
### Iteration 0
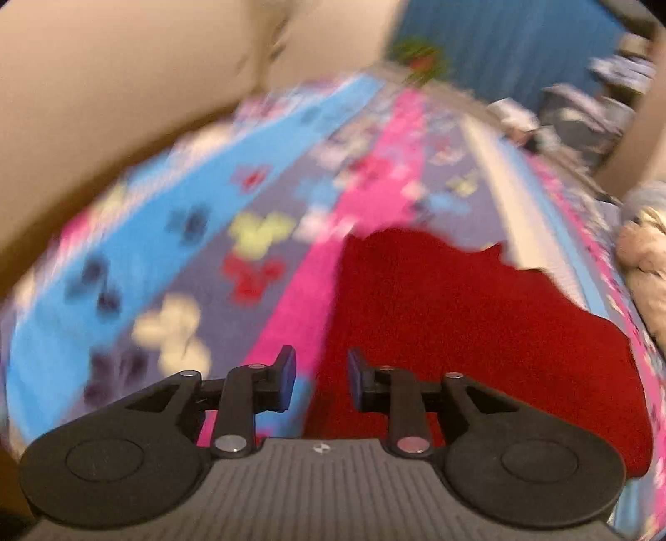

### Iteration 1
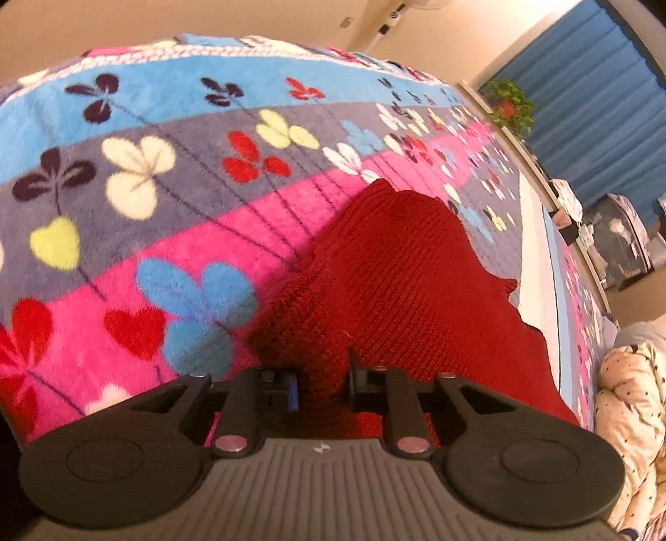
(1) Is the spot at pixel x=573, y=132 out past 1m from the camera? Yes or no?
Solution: yes
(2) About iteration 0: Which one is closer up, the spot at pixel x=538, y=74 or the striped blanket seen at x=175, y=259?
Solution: striped blanket seen at x=175, y=259
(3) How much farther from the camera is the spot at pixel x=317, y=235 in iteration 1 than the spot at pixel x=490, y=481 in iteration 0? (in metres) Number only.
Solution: 0.188
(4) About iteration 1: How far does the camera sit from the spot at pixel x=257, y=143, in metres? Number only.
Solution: 0.253
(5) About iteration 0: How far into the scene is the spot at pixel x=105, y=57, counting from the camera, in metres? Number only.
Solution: 0.748
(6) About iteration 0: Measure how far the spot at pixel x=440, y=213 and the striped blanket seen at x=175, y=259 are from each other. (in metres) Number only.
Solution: 0.419
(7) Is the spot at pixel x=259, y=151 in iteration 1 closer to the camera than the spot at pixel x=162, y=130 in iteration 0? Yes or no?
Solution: yes
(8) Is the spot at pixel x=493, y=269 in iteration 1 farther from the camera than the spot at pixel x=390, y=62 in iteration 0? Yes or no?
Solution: no
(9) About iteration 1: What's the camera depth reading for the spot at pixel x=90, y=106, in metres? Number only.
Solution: 0.167
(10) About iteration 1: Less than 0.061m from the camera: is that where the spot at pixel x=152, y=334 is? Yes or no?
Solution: no
